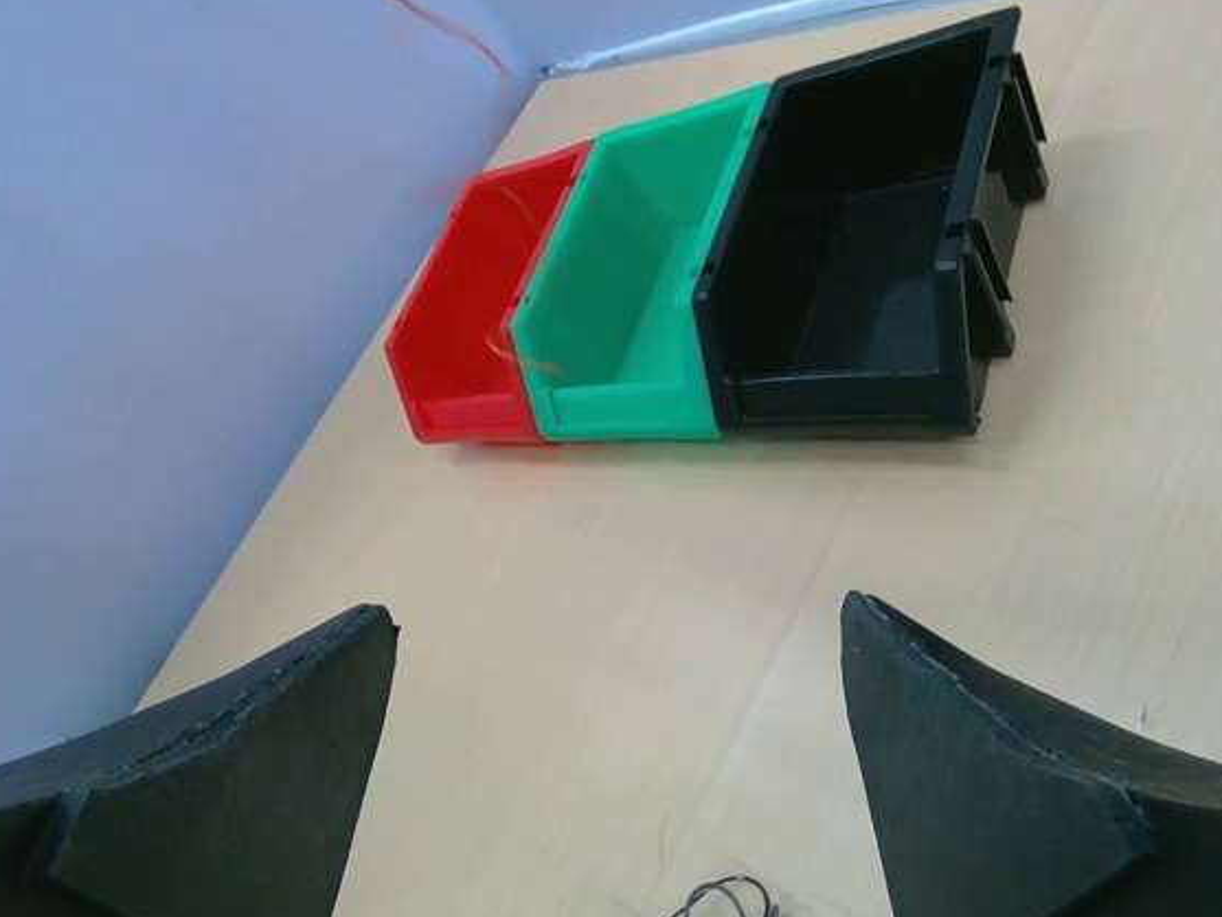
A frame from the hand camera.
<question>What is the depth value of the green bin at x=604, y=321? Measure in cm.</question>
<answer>50.0 cm</answer>
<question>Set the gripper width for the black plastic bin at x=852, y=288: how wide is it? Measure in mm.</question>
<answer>129 mm</answer>
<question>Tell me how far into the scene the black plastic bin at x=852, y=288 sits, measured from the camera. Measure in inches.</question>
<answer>17.1 in</answer>
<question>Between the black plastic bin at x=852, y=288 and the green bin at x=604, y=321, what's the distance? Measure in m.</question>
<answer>0.143 m</answer>
